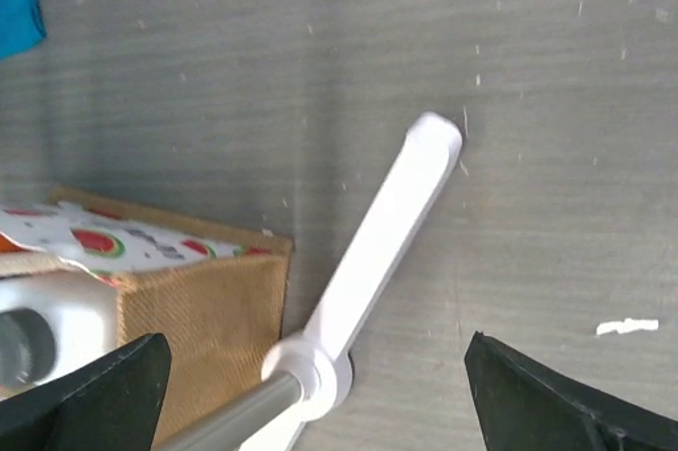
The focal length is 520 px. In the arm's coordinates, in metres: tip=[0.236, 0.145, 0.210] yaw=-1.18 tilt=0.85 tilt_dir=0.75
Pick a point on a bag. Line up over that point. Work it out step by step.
Bag: pixel (217, 307)
Where the gripper would land: (435, 283)
Error right in the picture ≈ -0.113 m
Error up in the picture ≈ -0.011 m
Picture right, in the arm's axes = (cos(yaw), sin(yaw)) = (cos(-1.18), sin(-1.18)) = (0.381, -0.925)
Picture up, in the arm's axes = (-sin(yaw), cos(yaw)) = (0.925, 0.381)
Move = error right * picture right + error up * picture up = -0.113 * (0.381, -0.925) + (-0.011) * (0.925, 0.381) = (-0.053, 0.100) m
Goal = tip + move = (0.236, 0.145) + (-0.053, 0.100) = (0.183, 0.245) m
Length of the move = sqrt((-0.053)^2 + 0.100^2) = 0.113 m
Already lined up (within 0.02 m)? 0.113 >= 0.02, so no
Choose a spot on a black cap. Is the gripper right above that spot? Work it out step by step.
Black cap: pixel (17, 349)
Where the gripper would land: (435, 283)
Error right in the picture ≈ -0.149 m
Error up in the picture ≈ -0.019 m
Picture right, in the arm's axes = (cos(yaw), sin(yaw)) = (cos(-1.18), sin(-1.18)) = (0.381, -0.925)
Picture up, in the arm's axes = (-sin(yaw), cos(yaw)) = (0.925, 0.381)
Move = error right * picture right + error up * picture up = -0.149 * (0.381, -0.925) + (-0.019) * (0.925, 0.381) = (-0.074, 0.131) m
Goal = tip + move = (0.236, 0.145) + (-0.074, 0.131) = (0.162, 0.276) m
Length of the move = sqrt((-0.074)^2 + 0.131^2) = 0.150 m
Lined up (within 0.02 m)? 0.150 >= 0.02, so no
